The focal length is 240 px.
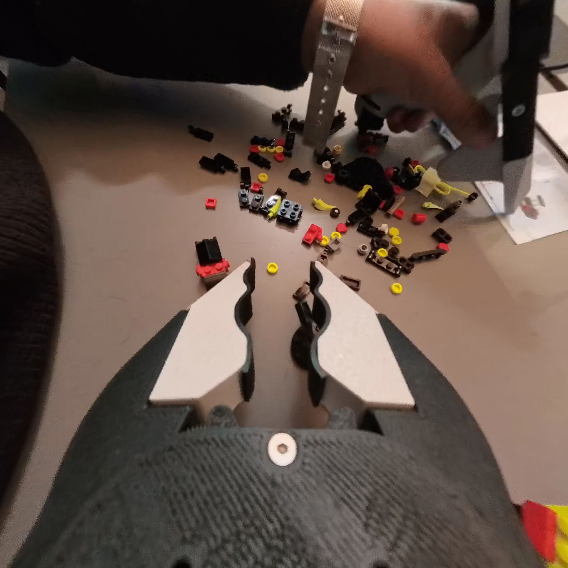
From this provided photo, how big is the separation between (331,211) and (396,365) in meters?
0.154

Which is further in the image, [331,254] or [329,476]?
[331,254]

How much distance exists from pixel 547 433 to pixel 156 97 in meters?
0.413

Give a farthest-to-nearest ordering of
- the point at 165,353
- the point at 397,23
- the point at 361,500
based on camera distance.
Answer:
the point at 397,23, the point at 165,353, the point at 361,500

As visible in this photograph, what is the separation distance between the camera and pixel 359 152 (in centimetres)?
23.0

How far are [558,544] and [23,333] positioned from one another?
0.868 ft

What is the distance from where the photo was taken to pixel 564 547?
8.3 cm

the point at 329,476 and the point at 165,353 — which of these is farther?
the point at 165,353

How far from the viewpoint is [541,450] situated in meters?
0.153

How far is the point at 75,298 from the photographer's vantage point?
6.41 inches

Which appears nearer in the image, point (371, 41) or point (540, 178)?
point (371, 41)

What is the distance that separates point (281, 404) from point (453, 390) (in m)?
0.109

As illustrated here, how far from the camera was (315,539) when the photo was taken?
0.039 metres

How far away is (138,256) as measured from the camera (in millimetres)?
177

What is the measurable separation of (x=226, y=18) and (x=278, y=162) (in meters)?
0.093

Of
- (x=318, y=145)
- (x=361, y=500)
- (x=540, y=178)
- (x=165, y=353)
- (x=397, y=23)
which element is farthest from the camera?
(x=540, y=178)

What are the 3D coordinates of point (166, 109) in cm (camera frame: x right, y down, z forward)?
(-11.2, -16.6, 22.8)

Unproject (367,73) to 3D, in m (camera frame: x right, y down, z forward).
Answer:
(0.059, -0.148, 0.168)

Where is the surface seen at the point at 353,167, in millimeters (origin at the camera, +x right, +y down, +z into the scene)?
(63, -104, 215)

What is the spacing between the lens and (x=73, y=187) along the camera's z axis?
0.629ft

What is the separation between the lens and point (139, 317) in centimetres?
16.2

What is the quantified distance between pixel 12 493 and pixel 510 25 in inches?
14.40

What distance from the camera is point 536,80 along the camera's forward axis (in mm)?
134
